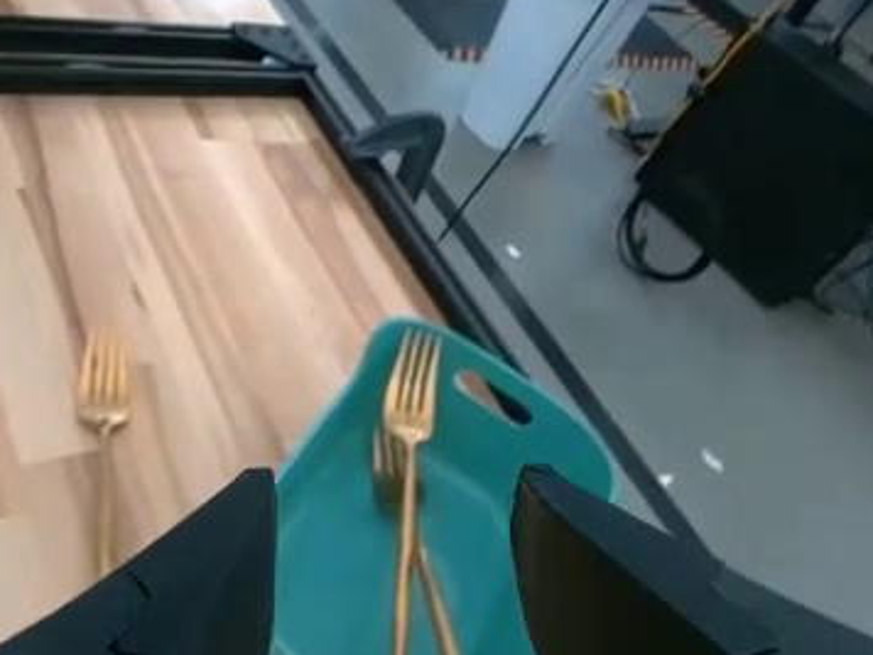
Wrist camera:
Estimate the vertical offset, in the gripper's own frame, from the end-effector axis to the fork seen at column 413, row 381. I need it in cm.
The TCP, moving up or down in the gripper's own frame to center on the fork seen at column 413, row 381, needs to go 10.4 centimetres down.
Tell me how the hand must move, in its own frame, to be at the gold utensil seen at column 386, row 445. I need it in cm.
Go 2.1 centimetres right, 14.4 centimetres down and 30.3 centimetres forward.
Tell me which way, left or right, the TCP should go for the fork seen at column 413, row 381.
It's right for the fork seen at column 413, row 381.
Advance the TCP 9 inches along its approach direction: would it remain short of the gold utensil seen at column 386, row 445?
Yes.
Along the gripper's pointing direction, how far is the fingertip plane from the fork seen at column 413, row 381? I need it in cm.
30.0 centimetres in the pointing direction.
